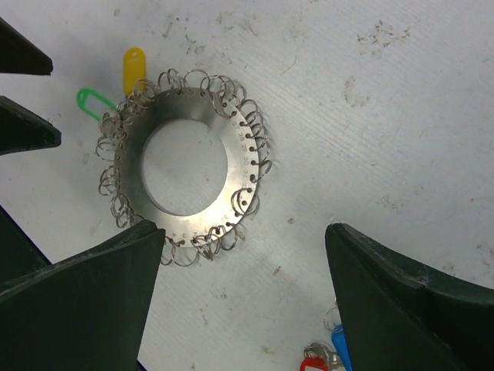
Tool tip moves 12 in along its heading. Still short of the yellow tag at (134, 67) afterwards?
no

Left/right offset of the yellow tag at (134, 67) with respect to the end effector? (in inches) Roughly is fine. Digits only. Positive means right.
-4

